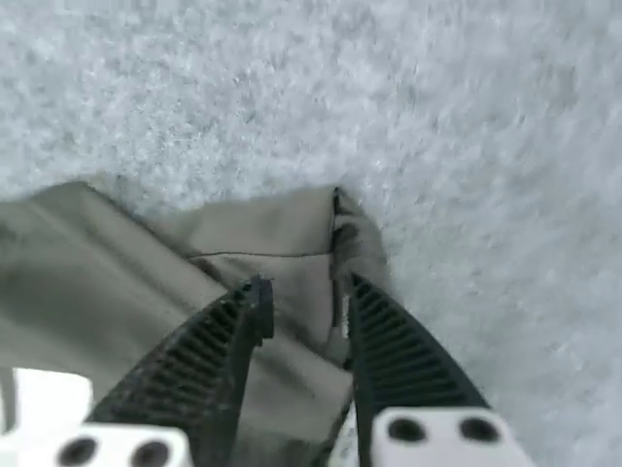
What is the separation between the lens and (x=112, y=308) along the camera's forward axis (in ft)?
0.480

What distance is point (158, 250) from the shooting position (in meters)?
0.147

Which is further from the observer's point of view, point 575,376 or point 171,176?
point 575,376

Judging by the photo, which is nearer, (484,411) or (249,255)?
(484,411)

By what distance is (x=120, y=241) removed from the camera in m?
0.146

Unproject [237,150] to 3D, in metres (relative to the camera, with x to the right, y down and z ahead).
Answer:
(-0.024, -0.027, 0.156)

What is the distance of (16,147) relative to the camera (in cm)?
15.2

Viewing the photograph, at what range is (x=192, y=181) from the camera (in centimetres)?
15.6

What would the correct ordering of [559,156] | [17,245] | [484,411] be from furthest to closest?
[559,156], [17,245], [484,411]

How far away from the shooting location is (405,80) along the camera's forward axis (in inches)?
6.25

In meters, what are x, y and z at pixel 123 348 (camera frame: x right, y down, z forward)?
(-0.060, 0.040, 0.146)

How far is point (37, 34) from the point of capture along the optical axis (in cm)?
14.9

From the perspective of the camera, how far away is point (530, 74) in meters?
0.164

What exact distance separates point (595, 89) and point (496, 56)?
0.043m

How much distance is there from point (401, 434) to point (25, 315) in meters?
0.125

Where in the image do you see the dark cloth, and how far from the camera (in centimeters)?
(262, 233), 15.4 centimeters

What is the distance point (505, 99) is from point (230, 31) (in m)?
0.103

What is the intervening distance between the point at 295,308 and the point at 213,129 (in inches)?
2.71
